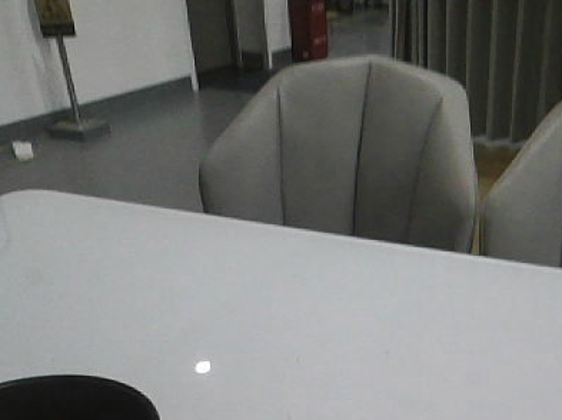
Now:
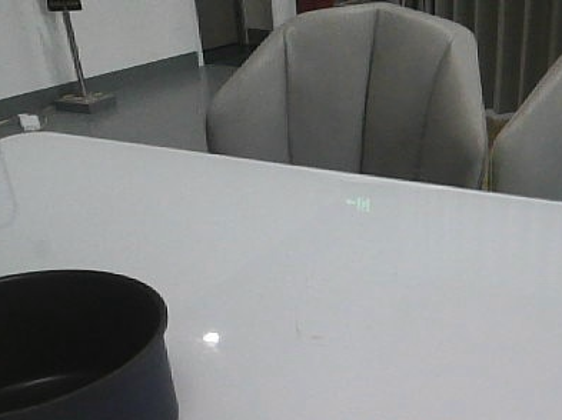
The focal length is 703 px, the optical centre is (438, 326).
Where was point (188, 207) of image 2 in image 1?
[182, 276]
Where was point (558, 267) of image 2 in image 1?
[547, 342]
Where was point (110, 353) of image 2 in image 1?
out of view
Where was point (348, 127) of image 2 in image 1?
[341, 180]
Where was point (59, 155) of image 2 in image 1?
[54, 216]
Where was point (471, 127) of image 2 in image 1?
[462, 185]
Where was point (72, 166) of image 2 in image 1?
[67, 229]
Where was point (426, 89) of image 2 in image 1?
[418, 144]
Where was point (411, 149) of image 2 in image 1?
[403, 202]
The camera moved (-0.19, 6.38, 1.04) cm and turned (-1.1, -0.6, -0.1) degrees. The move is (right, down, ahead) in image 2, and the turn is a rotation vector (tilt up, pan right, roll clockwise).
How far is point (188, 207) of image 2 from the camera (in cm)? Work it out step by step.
In image 1: (182, 276)
Lens distortion: small
Corrected for the turn = (182, 276) rotated by (1.1, 0.6, 0.1) degrees = (190, 262)
Parallax in y = 262 - 207 = 55 px
Pixels from centre = 262 - 326 = -64 px
Depth = (focal length * move down - pixels from centre * move ahead) / parallax = (703 * 6.38 - (-64) * 1.04) / 55 = (4485.14 - (-66.56)) / 55 = 4551.7 / 55 = 82.8 cm
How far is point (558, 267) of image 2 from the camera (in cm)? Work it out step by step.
In image 1: (547, 342)
Lens distortion: small
Corrected for the turn = (547, 342) rotated by (1.1, 0.6, 0.1) degrees = (555, 329)
Parallax in y = 329 - 267 = 62 px
Pixels from centre = 329 - 326 = 3 px
Depth = (focal length * move down - pixels from centre * move ahead) / parallax = (703 * 6.38 - 3 * 1.04) / 62 = (4485.14 - 3.12) / 62 = 4482.02 / 62 = 72.3 cm
